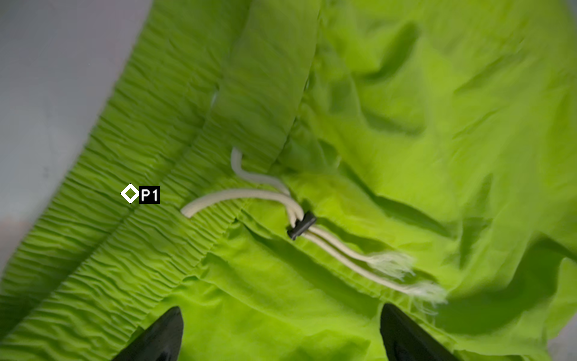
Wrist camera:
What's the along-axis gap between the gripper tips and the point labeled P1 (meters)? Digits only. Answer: 0.049
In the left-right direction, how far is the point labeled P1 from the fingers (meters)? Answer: 0.090 to the left
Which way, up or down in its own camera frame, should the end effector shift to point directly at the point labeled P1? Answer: up
